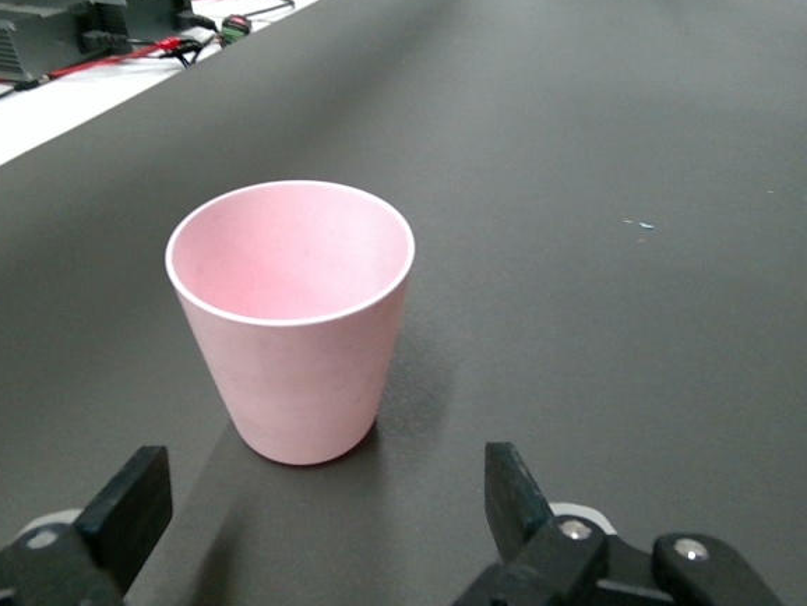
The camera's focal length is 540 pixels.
In your own frame, how far and which ways do you need to move to touch the pink cup located at (286, 271)?
A) left 2.0 cm, then down 6.0 cm, then forward 4.9 cm
B) left 2.0 cm, then up 6.0 cm, then forward 4.9 cm
Answer: B
